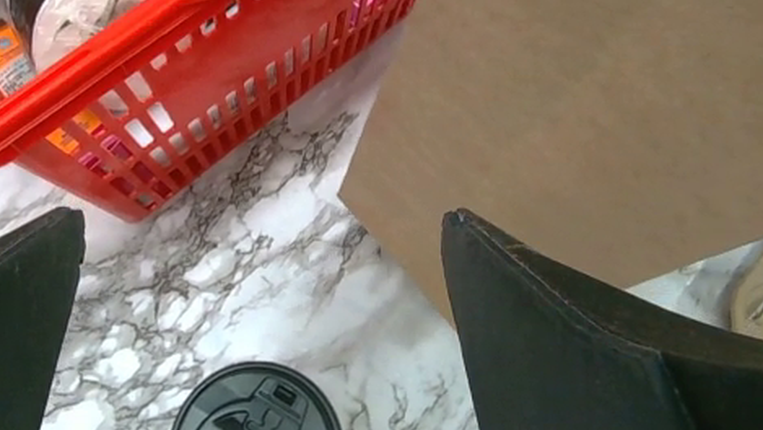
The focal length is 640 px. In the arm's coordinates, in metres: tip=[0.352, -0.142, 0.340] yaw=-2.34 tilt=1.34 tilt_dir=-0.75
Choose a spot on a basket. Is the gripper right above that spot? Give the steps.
Basket: pixel (212, 56)
Going straight down, the gripper lands at: (314, 383)
Offset right in the image ≈ -0.046 m
Offset up in the image ≈ 0.150 m
Image right, in the arm's axes = (cos(yaw), sin(yaw)) = (cos(-2.34), sin(-2.34)) = (-0.696, -0.718)
Image up, in the arm's axes = (-sin(yaw), cos(yaw)) = (0.718, -0.696)
Move = offset right · image right + offset up · image up = -0.046 · (-0.696, -0.718) + 0.150 · (0.718, -0.696) = (0.140, -0.071) m
Goal = tip + move = (0.352, -0.142) + (0.140, -0.071) = (0.492, -0.213) m
Length of the move = √(0.140² + (-0.071)²) = 0.157 m
Lined up (within 0.02 m)? 0.157 ≥ 0.02, so no
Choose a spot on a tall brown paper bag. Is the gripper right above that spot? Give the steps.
Tall brown paper bag: pixel (667, 157)
Going straight down, the gripper lands at: (314, 383)
Offset right in the image ≈ 0.114 m
Offset up in the image ≈ 0.030 m
Image right, in the arm's axes = (cos(yaw), sin(yaw)) = (cos(-2.34), sin(-2.34)) = (-0.696, -0.718)
Image up, in the arm's axes = (-sin(yaw), cos(yaw)) = (0.718, -0.696)
Move = offset right · image right + offset up · image up = 0.114 · (-0.696, -0.718) + 0.030 · (0.718, -0.696) = (-0.058, -0.103) m
Goal = tip + move = (0.352, -0.142) + (-0.058, -0.103) = (0.294, -0.245) m
Length of the move = √((-0.058)² + (-0.103)²) = 0.118 m
Lined up (within 0.02 m)? 0.118 ≥ 0.02, so no
